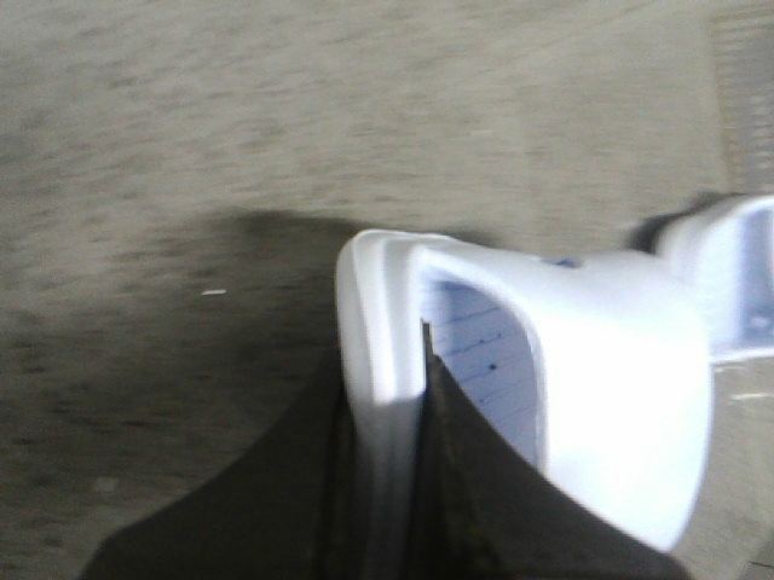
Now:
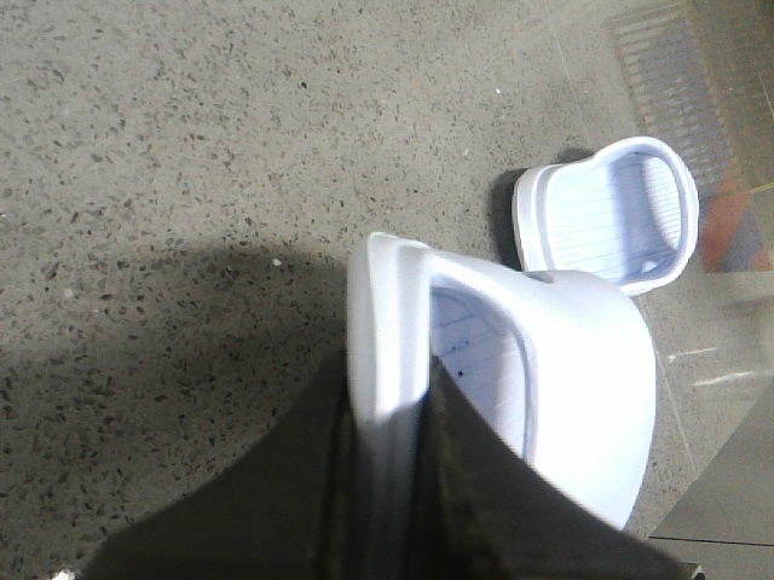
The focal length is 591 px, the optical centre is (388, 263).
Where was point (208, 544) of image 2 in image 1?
on the gripper
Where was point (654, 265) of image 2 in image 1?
[767, 322]
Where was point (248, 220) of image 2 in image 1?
hidden
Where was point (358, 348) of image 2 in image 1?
moved
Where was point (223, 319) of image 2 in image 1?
hidden
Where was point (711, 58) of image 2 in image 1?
out of view
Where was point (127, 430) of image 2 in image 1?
hidden
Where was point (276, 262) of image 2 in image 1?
hidden
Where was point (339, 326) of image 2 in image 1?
hidden
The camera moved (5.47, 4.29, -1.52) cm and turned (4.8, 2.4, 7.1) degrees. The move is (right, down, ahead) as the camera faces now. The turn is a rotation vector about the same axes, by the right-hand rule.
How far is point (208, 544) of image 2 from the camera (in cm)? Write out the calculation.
Match in image 1: it moves with the camera, so can't triangulate
Depth ≈ 5.8 cm
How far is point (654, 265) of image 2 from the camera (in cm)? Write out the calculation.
Match in image 1: (767, 322)
Lens distortion: small
Corrected for the turn = (767, 322) rotated by (-4.8, -2.4, -7.1) degrees = (743, 325)
Disparity in x = 743 - 654 = 89 px
Pixels from centre = 743 - 388 = 355 px
Depth = (focal length * move right - pixels from centre * move ahead) / disparity = (591 * 5.47 - 355 * (-1.52)) / 89 = (3232.77 - (-539.6)) / 89 = 3772.37 / 89 = 42.4 cm
